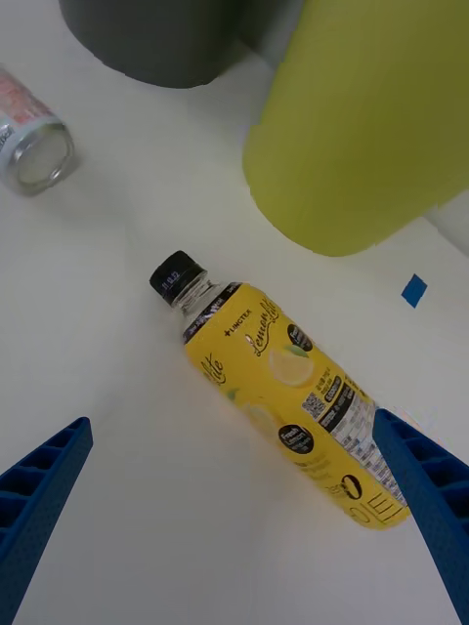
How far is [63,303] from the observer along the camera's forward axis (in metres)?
0.244

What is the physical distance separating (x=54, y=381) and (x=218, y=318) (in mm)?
104

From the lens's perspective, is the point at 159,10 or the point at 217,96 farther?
the point at 217,96

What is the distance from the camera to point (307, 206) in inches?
11.92

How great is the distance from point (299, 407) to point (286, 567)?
4.28 inches

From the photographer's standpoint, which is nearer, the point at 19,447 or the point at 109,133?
the point at 19,447

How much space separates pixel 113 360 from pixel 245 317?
91 millimetres

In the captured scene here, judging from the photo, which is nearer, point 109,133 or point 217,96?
point 109,133

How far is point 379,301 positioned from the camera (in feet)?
1.158

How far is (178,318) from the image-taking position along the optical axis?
0.270 m

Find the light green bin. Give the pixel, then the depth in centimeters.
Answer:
[361, 137], 23.7 centimeters

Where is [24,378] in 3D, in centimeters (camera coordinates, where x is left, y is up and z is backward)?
(12.0, -3.8, -21.9)

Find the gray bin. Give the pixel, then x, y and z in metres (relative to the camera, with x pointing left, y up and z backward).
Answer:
(156,39), at (0.061, 0.221, -0.305)

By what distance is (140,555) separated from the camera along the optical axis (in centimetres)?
21.0

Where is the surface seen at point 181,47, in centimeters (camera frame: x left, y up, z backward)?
(4.3, 22.1, -31.5)

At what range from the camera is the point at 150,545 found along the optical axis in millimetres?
213

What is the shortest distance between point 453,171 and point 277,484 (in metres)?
0.232

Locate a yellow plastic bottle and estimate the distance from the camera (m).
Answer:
(293, 400), 0.214 m

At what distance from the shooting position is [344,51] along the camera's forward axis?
0.213 metres

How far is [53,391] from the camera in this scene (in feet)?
0.732
